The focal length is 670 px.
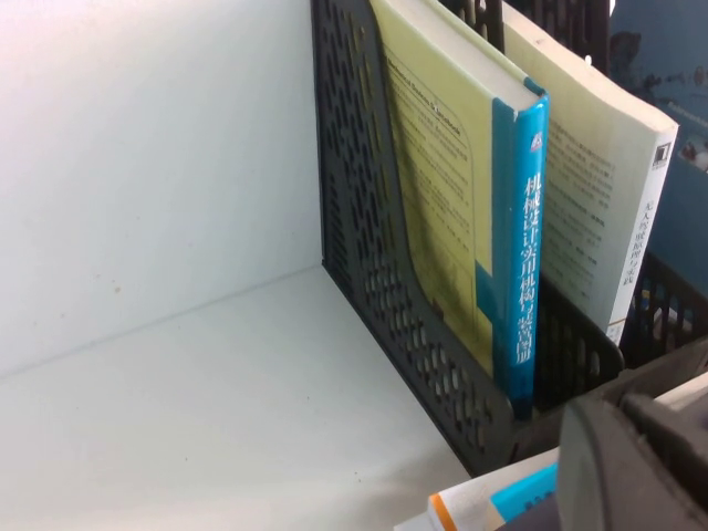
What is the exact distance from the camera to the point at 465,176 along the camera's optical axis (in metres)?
0.348

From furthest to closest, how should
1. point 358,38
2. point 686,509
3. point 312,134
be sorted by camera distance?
1. point 312,134
2. point 358,38
3. point 686,509

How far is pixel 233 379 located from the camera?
558mm

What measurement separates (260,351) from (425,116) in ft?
0.959

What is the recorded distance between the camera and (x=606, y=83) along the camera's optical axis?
1.094 ft

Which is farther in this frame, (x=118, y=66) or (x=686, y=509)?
(x=118, y=66)

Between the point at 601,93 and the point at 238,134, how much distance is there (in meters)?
0.273

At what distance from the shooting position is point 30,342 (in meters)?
0.534

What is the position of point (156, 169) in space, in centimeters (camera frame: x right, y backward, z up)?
(-14.1, -49.1, 7.7)

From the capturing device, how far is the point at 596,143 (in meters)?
0.341

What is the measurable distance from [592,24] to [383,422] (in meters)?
0.327

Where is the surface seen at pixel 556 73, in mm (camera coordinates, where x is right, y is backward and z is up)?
(108, -350, 105)

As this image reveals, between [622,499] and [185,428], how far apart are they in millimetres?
482

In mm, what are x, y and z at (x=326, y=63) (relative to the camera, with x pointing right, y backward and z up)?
(-16, -461, 145)

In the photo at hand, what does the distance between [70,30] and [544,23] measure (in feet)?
1.027

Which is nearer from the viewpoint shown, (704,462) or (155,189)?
(704,462)

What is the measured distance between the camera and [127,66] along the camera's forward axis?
435 millimetres

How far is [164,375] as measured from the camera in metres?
0.562

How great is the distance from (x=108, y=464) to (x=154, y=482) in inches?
1.59

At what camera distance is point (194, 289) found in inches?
22.87

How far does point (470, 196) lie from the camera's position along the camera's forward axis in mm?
353

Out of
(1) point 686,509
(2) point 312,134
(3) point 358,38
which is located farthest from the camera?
(2) point 312,134
